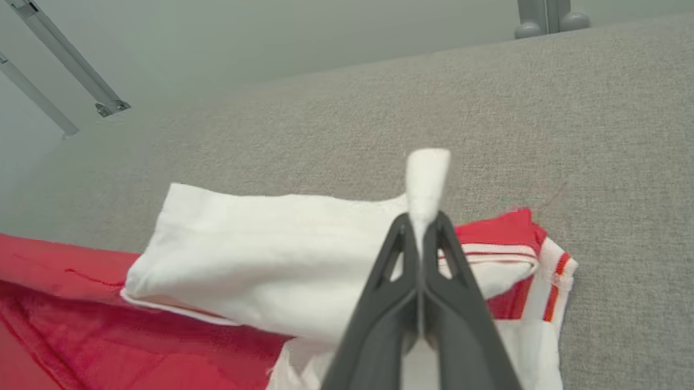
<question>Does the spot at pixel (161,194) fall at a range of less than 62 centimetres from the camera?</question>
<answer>Yes</answer>
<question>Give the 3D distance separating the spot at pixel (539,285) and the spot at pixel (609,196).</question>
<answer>About 6.6 centimetres</answer>
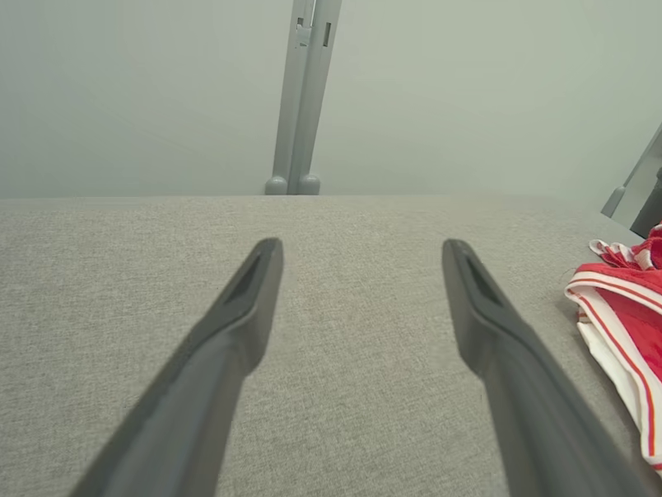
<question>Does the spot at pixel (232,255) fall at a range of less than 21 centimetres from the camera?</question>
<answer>No</answer>
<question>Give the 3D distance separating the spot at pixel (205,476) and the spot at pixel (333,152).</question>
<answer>About 70.8 centimetres</answer>
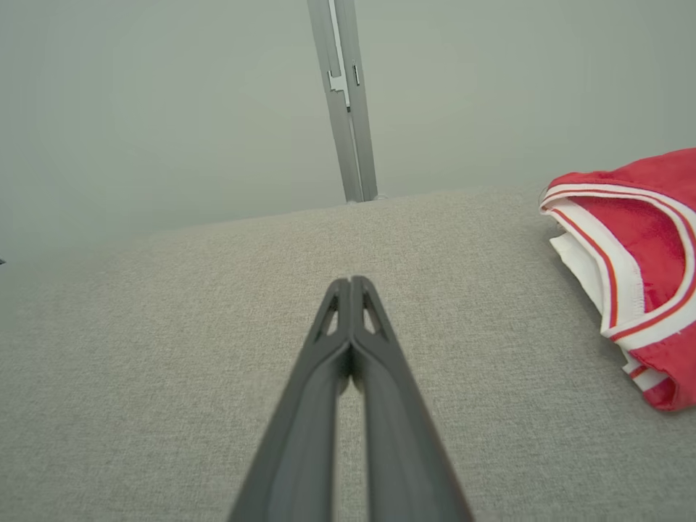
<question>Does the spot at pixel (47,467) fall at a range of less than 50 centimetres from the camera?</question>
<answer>Yes</answer>
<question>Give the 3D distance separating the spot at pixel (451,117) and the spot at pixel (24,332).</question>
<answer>About 73.2 centimetres</answer>
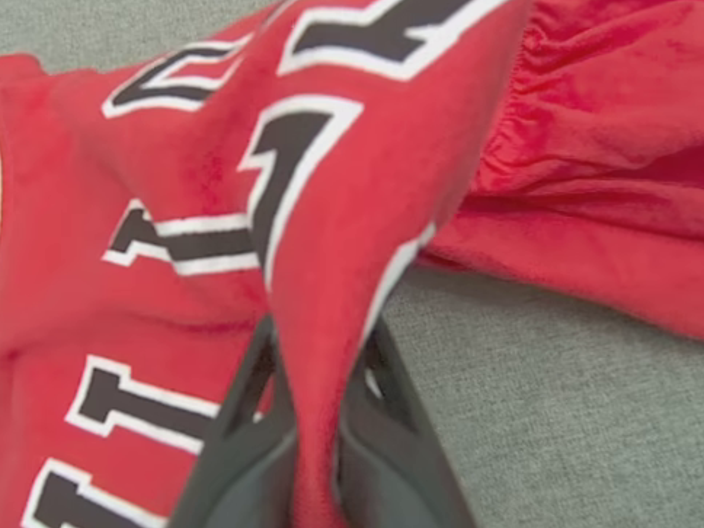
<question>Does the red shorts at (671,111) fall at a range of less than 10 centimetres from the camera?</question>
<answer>No</answer>
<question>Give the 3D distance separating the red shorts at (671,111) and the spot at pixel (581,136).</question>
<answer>About 2.4 centimetres</answer>
